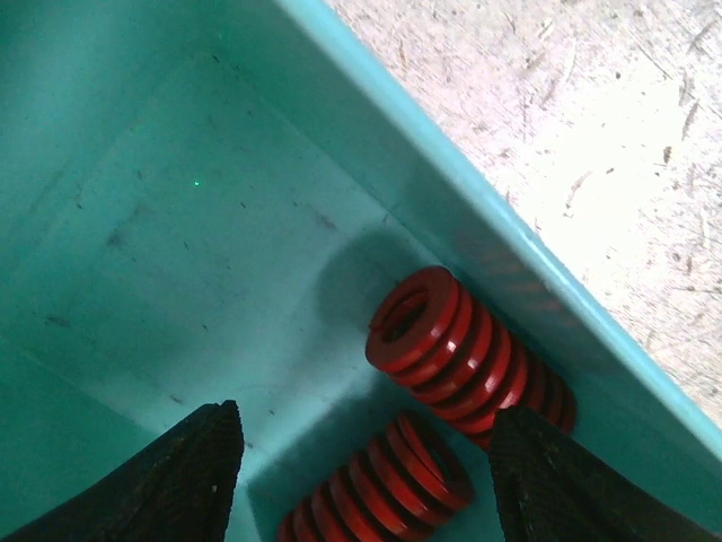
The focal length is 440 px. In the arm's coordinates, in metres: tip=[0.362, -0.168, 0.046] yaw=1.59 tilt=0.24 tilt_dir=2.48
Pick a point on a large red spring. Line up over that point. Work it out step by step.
Large red spring: at (434, 339)
Where the gripper would land: (355, 364)
Offset right in the image ≈ 0.014 m
Offset up in the image ≈ 0.019 m
Image right, in the arm's axes = (cos(yaw), sin(yaw)) = (cos(1.59), sin(1.59)) = (-0.019, 1.000)
Image up, in the arm's axes = (-sin(yaw), cos(yaw)) = (-1.000, -0.019)
Move = offset right * image right + offset up * image up = 0.014 * (-0.019, 1.000) + 0.019 * (-1.000, -0.019) = (-0.019, 0.014) m
Target = tip + move = (0.362, -0.168) + (-0.019, 0.014) = (0.343, -0.154) m
Distance to move = sqrt((-0.019)^2 + 0.014^2) = 0.024 m
Lined up before moving (within 0.02 m)? 0.024 >= 0.02, so no
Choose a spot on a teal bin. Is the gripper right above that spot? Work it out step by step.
Teal bin: at (223, 183)
Where the gripper would land: (355, 364)
Offset right in the image ≈ -0.032 m
Offset up in the image ≈ 0.053 m
Image right, in the arm's axes = (cos(yaw), sin(yaw)) = (cos(1.59), sin(1.59)) = (-0.019, 1.000)
Image up, in the arm's axes = (-sin(yaw), cos(yaw)) = (-1.000, -0.019)
Move = offset right * image right + offset up * image up = -0.032 * (-0.019, 1.000) + 0.053 * (-1.000, -0.019) = (-0.052, -0.033) m
Target = tip + move = (0.362, -0.168) + (-0.052, -0.033) = (0.310, -0.201) m
Distance to move = sqrt((-0.052)^2 + (-0.033)^2) = 0.062 m
Lined up (within 0.02 m)? 0.062 >= 0.02, so no
